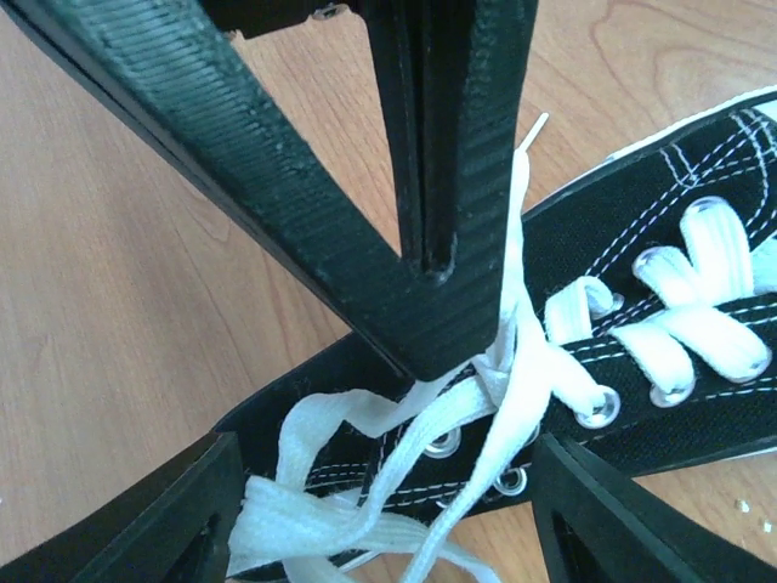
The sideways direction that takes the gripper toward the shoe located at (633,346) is right.
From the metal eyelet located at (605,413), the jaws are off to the left as seen in the photo.
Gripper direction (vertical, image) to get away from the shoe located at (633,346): down.
